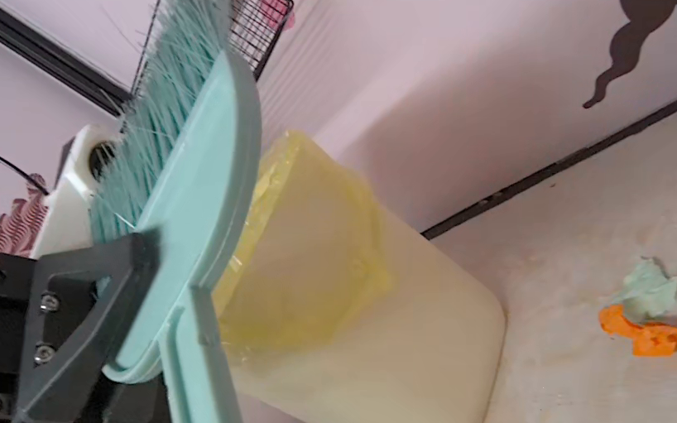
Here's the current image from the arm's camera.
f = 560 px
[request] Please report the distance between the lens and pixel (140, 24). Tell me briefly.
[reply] Pixel (140, 24) sits about 0.724 m away.
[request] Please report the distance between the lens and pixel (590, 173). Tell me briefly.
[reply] Pixel (590, 173) sits about 0.576 m away.
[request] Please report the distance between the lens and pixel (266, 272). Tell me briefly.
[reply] Pixel (266, 272) sits about 0.434 m away.
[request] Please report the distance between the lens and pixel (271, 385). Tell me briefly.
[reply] Pixel (271, 385) sits about 0.458 m away.
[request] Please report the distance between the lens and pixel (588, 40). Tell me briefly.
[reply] Pixel (588, 40) sits about 0.559 m away.
